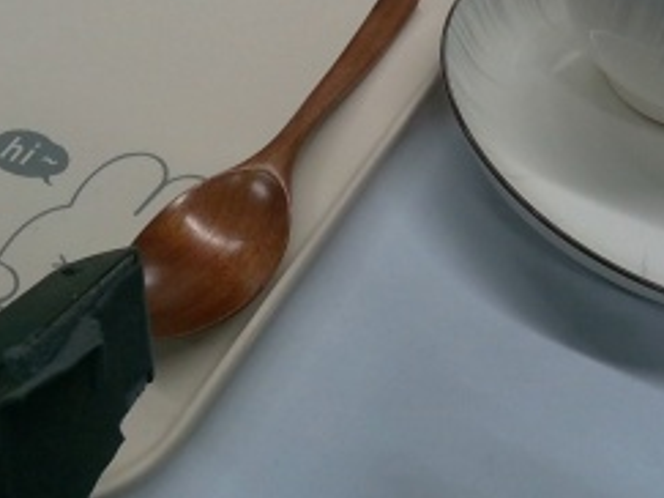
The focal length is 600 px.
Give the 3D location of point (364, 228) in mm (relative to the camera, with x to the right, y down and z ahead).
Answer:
(11, -7, 198)

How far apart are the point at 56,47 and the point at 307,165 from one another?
0.411 ft

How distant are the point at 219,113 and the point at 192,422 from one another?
0.117 metres

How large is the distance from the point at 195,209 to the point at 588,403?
0.128 m

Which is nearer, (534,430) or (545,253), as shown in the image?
(534,430)

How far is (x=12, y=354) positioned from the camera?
0.212 ft

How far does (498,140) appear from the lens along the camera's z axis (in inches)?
7.95

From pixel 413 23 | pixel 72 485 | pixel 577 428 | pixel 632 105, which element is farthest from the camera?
pixel 413 23

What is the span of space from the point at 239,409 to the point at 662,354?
0.409 ft

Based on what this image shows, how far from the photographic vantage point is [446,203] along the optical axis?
7.96 inches

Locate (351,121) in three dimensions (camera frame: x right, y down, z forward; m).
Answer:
(0.008, -0.048, 0.221)

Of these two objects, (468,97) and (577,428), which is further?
(468,97)

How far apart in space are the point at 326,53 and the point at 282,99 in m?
0.032

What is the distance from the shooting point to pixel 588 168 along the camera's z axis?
0.655ft

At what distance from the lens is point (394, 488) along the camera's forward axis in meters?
0.155

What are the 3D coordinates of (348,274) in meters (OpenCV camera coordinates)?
(0.006, 0.008, 0.189)

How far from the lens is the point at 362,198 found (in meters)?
0.205

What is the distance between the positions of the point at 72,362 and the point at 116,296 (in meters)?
0.012

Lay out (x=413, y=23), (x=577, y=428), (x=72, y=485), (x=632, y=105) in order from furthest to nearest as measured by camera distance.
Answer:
1. (x=413, y=23)
2. (x=632, y=105)
3. (x=577, y=428)
4. (x=72, y=485)

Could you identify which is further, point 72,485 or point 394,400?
point 394,400

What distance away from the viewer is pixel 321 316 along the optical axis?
0.182m

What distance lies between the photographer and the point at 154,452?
15.9 cm

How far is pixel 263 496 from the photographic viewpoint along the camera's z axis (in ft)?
0.512
